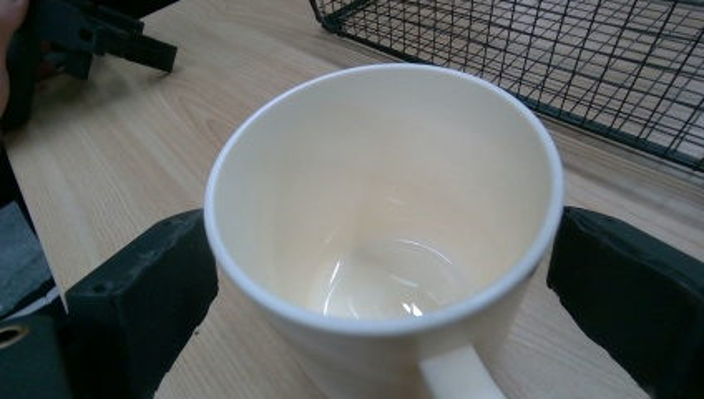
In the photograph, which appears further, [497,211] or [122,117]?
[122,117]

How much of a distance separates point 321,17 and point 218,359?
0.917 ft

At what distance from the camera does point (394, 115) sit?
0.403 feet

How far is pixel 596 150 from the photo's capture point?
19.2 cm

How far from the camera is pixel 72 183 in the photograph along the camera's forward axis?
0.247 metres

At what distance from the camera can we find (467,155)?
4.63 inches

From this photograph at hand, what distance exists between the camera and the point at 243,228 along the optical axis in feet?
0.342

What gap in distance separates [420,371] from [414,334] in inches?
0.69

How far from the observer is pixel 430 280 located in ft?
0.475

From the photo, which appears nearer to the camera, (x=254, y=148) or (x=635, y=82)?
(x=254, y=148)

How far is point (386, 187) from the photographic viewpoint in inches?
5.58

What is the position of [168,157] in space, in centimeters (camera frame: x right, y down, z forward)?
(-12.6, -2.9, 24.9)

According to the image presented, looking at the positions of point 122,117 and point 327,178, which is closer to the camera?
point 327,178

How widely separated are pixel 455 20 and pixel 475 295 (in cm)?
29.5

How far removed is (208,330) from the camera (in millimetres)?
163

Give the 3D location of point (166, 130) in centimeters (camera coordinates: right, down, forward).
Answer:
(-13.8, -5.1, 27.0)

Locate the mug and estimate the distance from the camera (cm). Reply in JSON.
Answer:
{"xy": [382, 206], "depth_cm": 14.7}

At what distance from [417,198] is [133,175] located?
0.200 m
